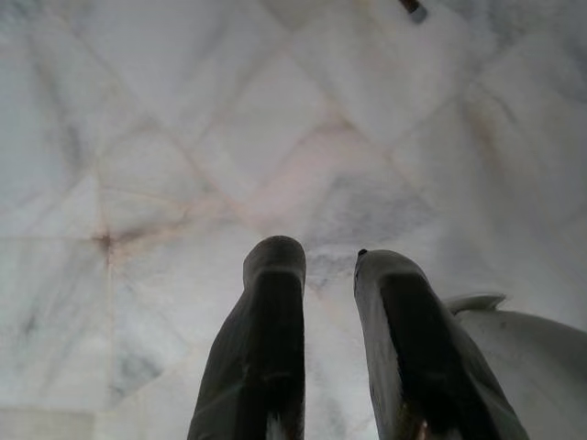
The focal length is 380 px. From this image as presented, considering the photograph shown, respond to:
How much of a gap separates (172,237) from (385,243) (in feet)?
1.27

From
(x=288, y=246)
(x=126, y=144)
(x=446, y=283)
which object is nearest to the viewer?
(x=288, y=246)

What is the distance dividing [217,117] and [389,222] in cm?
36.3

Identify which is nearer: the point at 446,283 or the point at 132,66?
the point at 446,283

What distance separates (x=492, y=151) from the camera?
2.103 feet

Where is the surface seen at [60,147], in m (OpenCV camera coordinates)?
(-0.476, -0.147, 0.767)

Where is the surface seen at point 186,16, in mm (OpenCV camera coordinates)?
(-223, -414, 772)

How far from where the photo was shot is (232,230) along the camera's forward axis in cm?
68.9

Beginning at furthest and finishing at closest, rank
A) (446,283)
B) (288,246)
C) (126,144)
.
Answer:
(126,144)
(446,283)
(288,246)

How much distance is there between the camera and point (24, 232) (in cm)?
76.3

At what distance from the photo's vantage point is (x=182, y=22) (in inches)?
30.33

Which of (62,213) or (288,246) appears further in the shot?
(62,213)

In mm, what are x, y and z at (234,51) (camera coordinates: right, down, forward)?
(-116, -317, 714)

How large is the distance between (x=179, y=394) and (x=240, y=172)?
42.7cm

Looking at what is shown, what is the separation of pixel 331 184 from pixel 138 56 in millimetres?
486

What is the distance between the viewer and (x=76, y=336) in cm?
73.4

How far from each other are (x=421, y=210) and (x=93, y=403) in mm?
716

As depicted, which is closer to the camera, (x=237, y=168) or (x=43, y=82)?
(x=237, y=168)

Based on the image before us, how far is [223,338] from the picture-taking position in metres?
0.07

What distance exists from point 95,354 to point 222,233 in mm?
346

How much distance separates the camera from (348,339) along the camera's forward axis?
26.19 inches

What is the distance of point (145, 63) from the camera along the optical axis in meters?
0.77

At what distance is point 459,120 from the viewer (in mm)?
645
